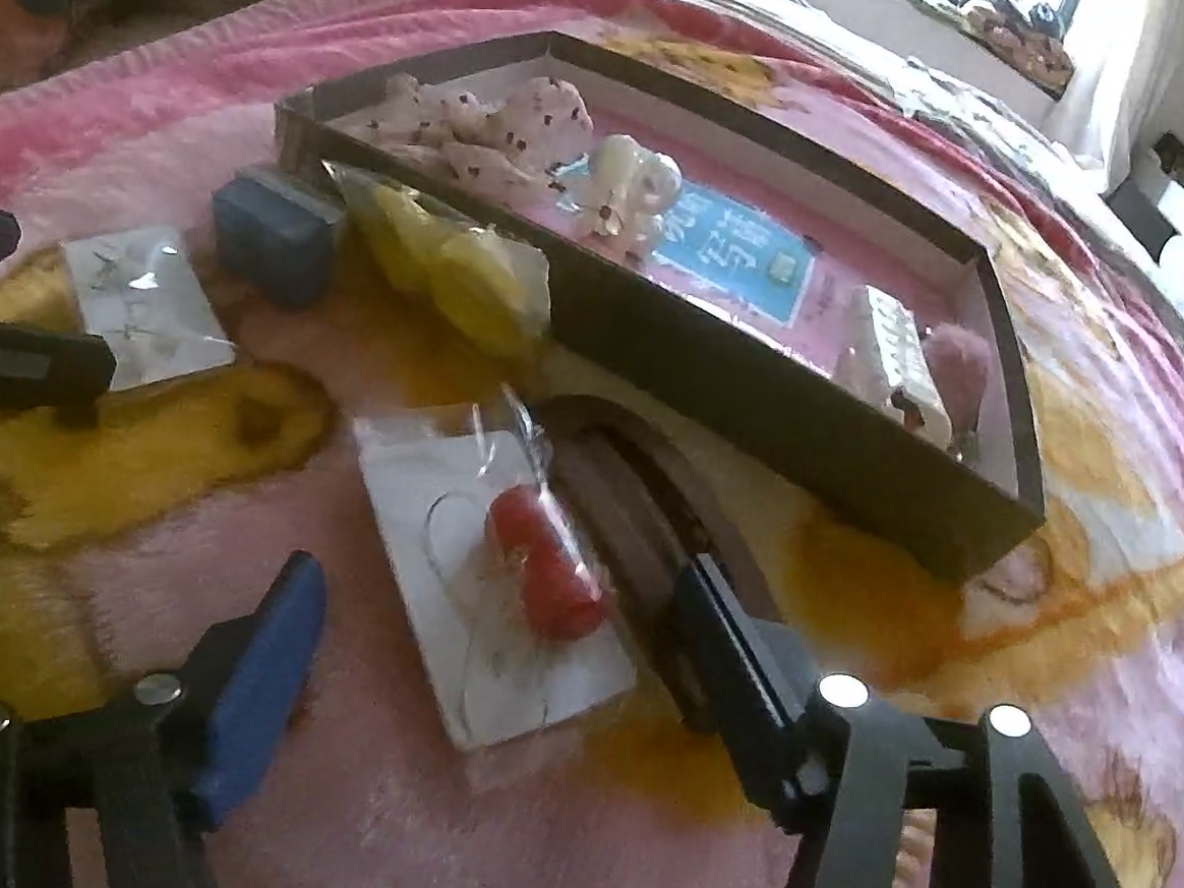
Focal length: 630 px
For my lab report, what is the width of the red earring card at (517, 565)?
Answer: 3.6 centimeters
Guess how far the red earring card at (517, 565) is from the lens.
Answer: 12.0 centimeters
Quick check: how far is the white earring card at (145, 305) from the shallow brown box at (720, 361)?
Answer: 16.3 centimeters
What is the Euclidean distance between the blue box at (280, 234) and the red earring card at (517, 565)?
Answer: 11.5 centimeters
